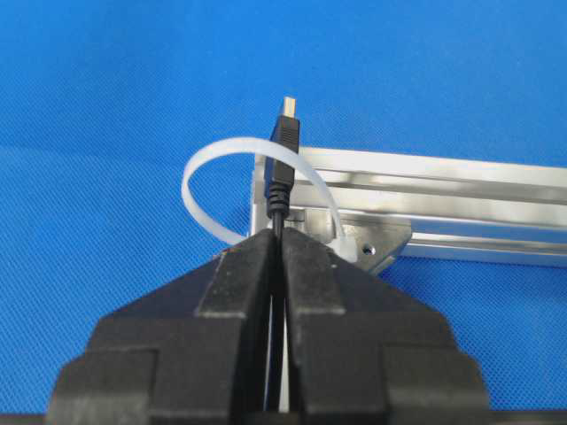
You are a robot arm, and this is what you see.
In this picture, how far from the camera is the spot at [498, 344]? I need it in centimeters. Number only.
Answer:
21.0
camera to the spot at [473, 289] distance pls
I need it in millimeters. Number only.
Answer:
222
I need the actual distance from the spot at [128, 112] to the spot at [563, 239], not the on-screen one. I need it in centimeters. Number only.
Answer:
18.4
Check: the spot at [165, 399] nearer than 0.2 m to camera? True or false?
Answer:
True.
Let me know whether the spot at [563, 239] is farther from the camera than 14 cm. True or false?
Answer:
True.
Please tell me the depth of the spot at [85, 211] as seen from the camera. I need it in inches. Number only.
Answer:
8.9
